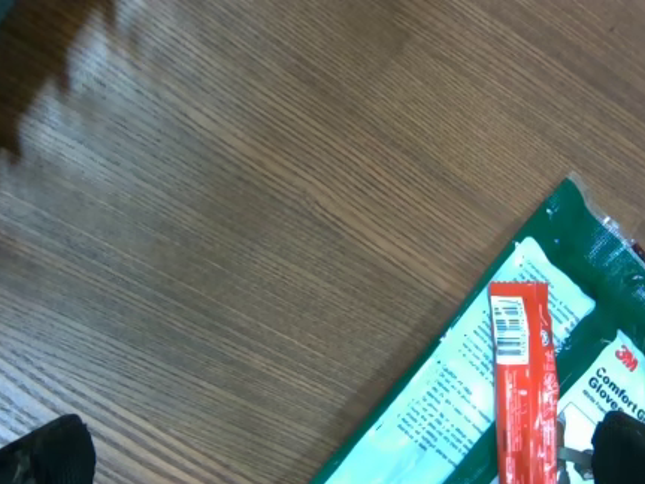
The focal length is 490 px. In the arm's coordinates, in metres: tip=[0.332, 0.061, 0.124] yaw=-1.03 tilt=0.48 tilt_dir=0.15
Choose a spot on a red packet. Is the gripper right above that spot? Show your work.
Red packet: at (526, 372)
Where the gripper would land: (287, 337)
Error right in the picture ≈ 0.110 m
Error up in the picture ≈ -0.015 m
Picture right, in the arm's axes = (cos(yaw), sin(yaw)) = (cos(-1.03), sin(-1.03)) = (0.515, -0.857)
Picture up, in the arm's axes = (-sin(yaw), cos(yaw)) = (0.857, 0.515)
Move = error right × picture right + error up × picture up = 0.110 × (0.515, -0.857) + (-0.015) × (0.857, 0.515) = (0.044, -0.102) m
Target = tip + move = (0.332, 0.061) + (0.044, -0.102) = (0.376, -0.041) m
Length of the move = √(0.044² + (-0.102)²) = 0.111 m
Lined up (within 0.02 m)? 0.111 ≥ 0.02, so no
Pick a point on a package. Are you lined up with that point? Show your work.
Package: at (406, 483)
Where the gripper would land: (287, 337)
Error right in the picture ≈ 0.057 m
Error up in the picture ≈ -0.069 m
Picture right, in the arm's axes = (cos(yaw), sin(yaw)) = (cos(-1.03), sin(-1.03)) = (0.515, -0.857)
Picture up, in the arm's axes = (-sin(yaw), cos(yaw)) = (0.857, 0.515)
Move = error right × picture right + error up × picture up = 0.057 × (0.515, -0.857) + (-0.069) × (0.857, 0.515) = (-0.030, -0.084) m
Target = tip + move = (0.332, 0.061) + (-0.030, -0.084) = (0.302, -0.023) m
Length of the move = √((-0.030)² + (-0.084)²) = 0.089 m
Lined up (within 0.02 m)? 0.089 ≥ 0.02, so no
